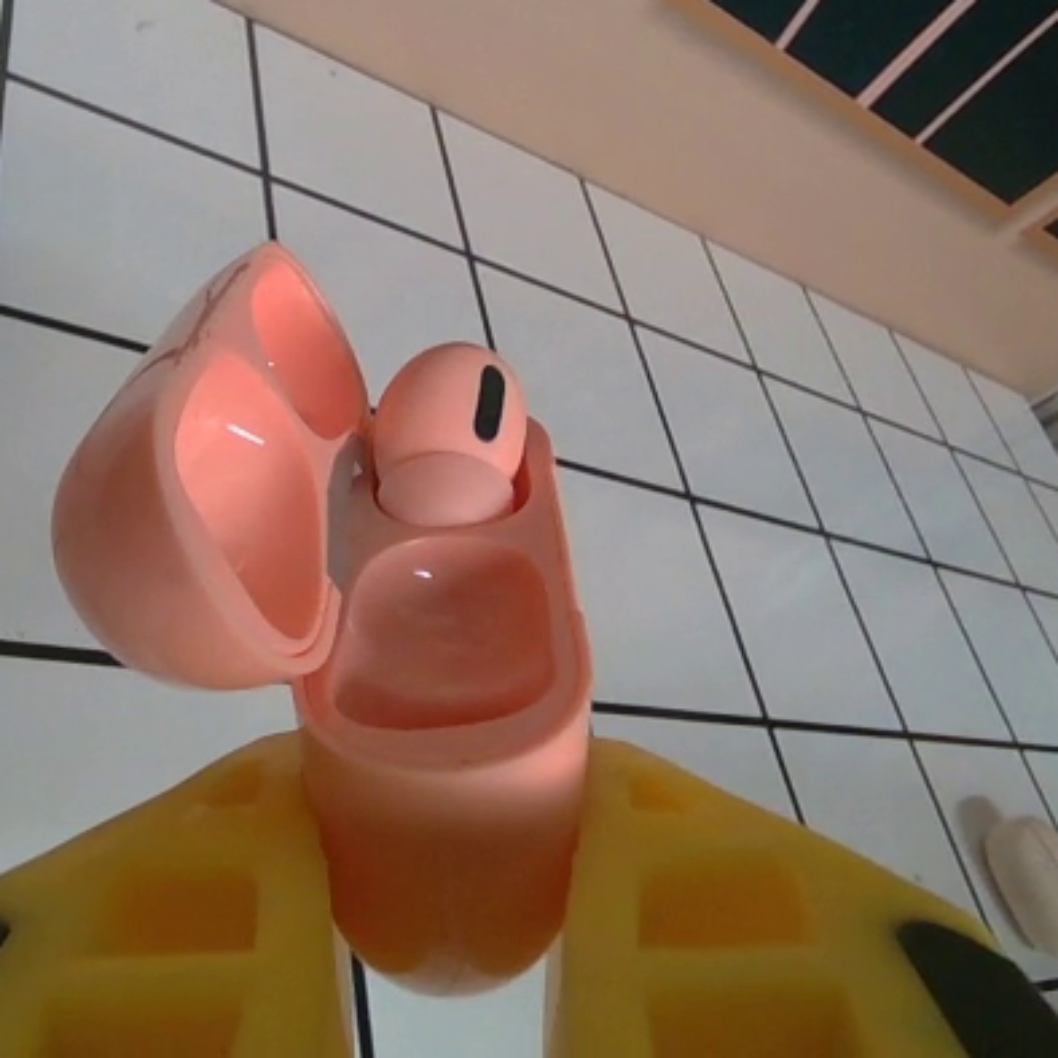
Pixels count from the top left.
Sweeping the lid closer to the earbud near 455,412: fingers go on which side of the lid, left or right, in the camera view? Format: JSON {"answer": "left"}
Tapping the lid on its left edge sends it which way, toward the centre or away from the centre of the image? Format: JSON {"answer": "toward the centre"}
Would the earbud near 455,412 need a longer hook than the lid to pull it in to the camera? Format: JSON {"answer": "yes"}
Considering only the lid and the earbud near 455,412, is the earbud near 455,412 in the foreground or the background? Format: JSON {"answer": "the background"}
A caption banner slides in from one edge of the photo. From which edge, bottom or top, must it come to cover the lid before the earbud near 455,412? Format: JSON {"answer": "bottom"}
